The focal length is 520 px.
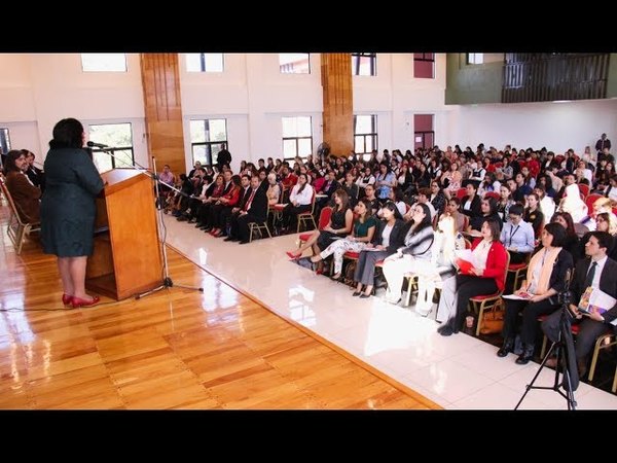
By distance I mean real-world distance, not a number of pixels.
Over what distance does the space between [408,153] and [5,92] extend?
10.2 m

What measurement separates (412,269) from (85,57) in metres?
10.5

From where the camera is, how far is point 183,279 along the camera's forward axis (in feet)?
18.6

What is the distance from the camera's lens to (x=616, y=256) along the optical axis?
4.64m

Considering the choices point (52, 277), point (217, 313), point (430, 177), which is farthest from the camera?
point (430, 177)

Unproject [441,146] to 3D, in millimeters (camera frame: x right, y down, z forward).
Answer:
(4889, -3114, 19172)

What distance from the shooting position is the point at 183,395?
319cm

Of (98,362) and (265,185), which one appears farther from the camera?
(265,185)

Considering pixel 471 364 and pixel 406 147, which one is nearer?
pixel 471 364

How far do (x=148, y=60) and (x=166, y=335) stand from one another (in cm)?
1055

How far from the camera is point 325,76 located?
1582 cm

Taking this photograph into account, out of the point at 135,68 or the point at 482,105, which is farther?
the point at 482,105

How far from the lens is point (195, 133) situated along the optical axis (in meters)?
14.4

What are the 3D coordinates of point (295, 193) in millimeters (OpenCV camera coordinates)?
(-232, -677, 9422)

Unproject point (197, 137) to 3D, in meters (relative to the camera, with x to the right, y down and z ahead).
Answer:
(-3.06, -2.60, 14.44)

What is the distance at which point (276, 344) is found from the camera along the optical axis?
3926 mm

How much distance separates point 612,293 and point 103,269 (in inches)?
177

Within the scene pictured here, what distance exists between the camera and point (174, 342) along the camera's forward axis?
3.96 meters

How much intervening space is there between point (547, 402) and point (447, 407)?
0.70 m

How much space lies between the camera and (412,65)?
17906 mm

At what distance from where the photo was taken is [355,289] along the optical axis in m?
5.92

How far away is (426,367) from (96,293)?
3125mm

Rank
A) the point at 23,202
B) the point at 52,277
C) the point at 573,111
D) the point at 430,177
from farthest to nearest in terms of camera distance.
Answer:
the point at 573,111 > the point at 430,177 > the point at 23,202 > the point at 52,277
